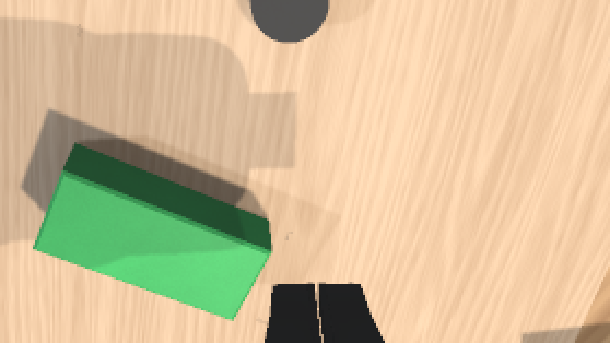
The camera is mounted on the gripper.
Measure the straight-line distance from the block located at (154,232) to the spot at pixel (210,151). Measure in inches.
1.2 inches
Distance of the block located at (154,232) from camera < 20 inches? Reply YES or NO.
YES
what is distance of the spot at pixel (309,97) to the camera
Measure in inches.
8.4 inches
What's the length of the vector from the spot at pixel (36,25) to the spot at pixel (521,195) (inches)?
6.0 inches
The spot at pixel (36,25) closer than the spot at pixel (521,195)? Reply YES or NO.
YES
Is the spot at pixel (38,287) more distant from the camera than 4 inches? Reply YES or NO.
YES
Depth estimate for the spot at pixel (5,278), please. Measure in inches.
9.1 inches
